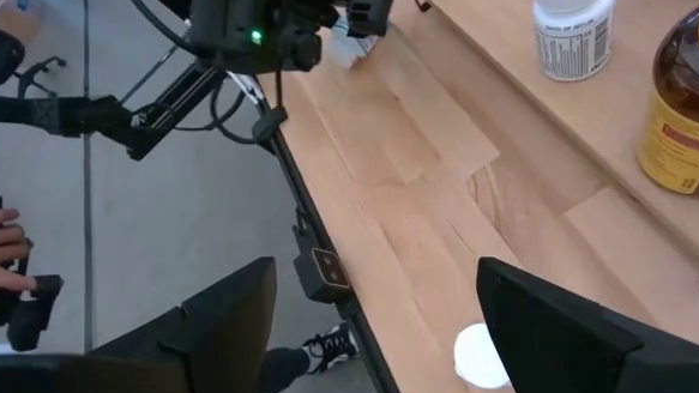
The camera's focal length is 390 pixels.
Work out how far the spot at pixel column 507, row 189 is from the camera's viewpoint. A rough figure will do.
Maybe 0.35m.
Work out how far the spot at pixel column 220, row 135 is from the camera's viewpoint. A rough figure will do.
Maybe 2.09m.
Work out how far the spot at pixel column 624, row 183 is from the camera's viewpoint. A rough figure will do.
Maybe 0.28m.
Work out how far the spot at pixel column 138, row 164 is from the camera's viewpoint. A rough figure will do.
Maybe 2.42m.
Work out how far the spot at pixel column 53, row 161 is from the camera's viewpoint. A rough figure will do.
Maybe 3.13m.
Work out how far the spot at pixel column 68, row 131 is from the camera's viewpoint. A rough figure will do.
Maybe 0.61m.
